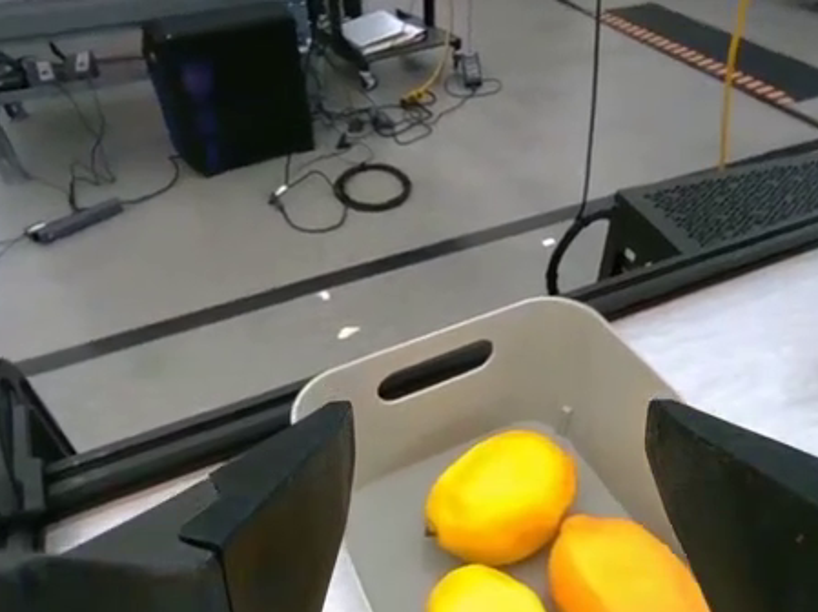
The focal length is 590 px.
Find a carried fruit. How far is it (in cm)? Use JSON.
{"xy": [505, 489], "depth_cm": 24.3}
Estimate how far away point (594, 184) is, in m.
2.169
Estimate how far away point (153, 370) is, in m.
1.526
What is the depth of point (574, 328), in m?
0.272
